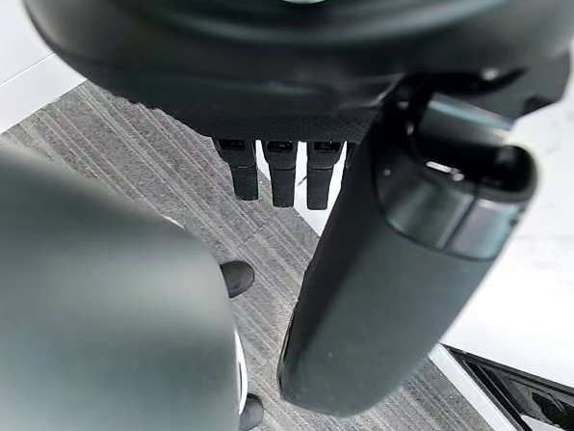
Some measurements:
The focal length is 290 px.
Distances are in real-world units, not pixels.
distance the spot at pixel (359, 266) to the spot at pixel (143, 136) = 66 cm
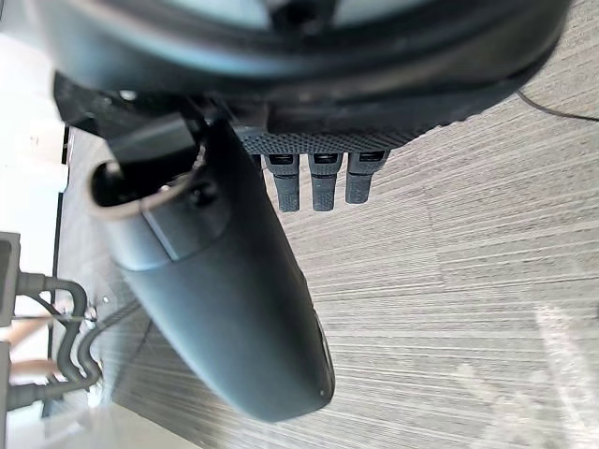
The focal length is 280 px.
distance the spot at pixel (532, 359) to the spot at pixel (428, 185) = 38 cm
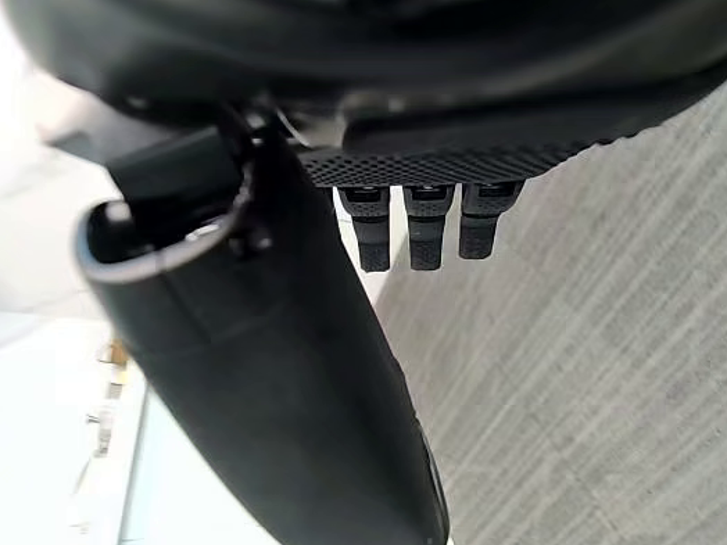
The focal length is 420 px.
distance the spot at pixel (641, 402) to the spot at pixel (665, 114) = 73 cm
